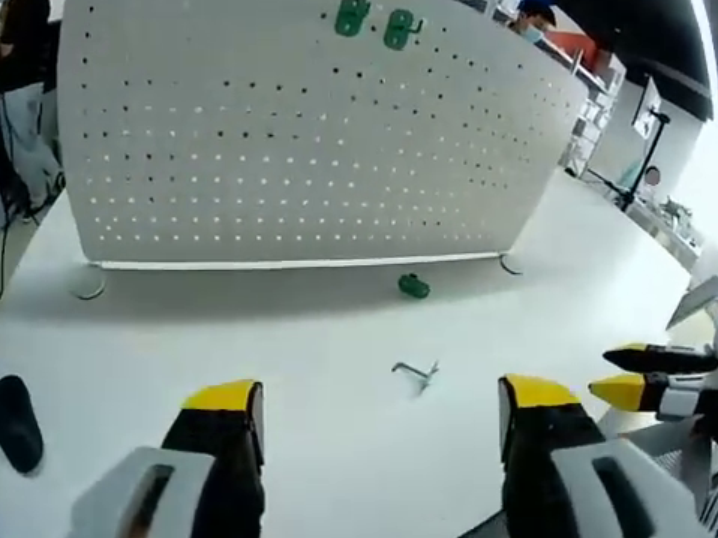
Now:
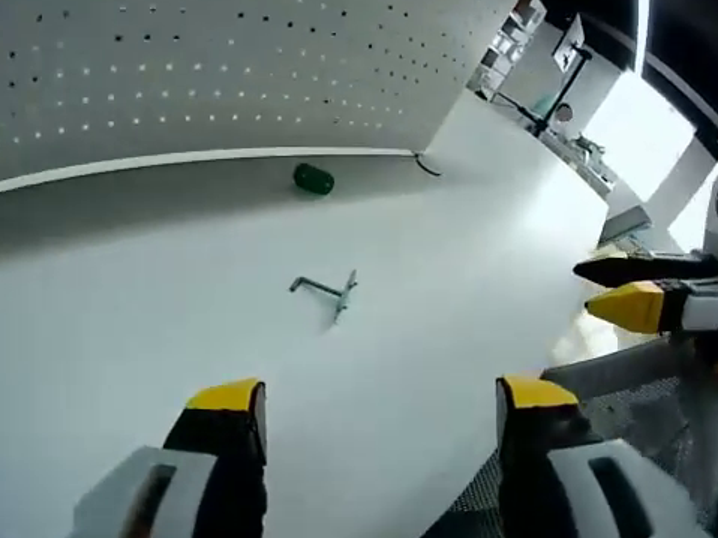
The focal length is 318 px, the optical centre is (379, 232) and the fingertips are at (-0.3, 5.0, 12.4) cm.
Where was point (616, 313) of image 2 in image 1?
[609, 396]
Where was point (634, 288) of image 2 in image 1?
[626, 378]
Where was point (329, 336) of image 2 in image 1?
[413, 405]
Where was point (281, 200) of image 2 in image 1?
[386, 302]
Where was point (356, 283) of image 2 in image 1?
[438, 369]
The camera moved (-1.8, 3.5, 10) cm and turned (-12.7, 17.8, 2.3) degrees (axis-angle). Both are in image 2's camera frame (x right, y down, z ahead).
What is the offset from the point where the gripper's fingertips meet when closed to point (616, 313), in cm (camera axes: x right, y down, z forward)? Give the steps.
In image 1: (609, 396)
Lens distortion: too large to triangulate
Estimated depth ≈ 13.8 cm
Right of the camera ≈ 13.4 cm
Down from the camera ≈ 4.6 cm
Offset = (right, down, depth) − fingertips = (13.4, 4.6, 13.8) − (-0.3, 5.0, 12.4) = (13.7, -0.4, 1.4) cm
Between the fingers? no
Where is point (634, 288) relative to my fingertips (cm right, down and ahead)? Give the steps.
In image 1: (626, 378)
Lens distortion: too large to triangulate
Estimated depth ≈ 13.6 cm
Right of the camera ≈ 14.6 cm
Down from the camera ≈ 3.2 cm
Offset = (right, down, depth) − fingertips = (14.6, 3.2, 13.6) − (-0.3, 5.0, 12.4) = (14.9, -1.8, 1.2) cm
Between the fingers? no
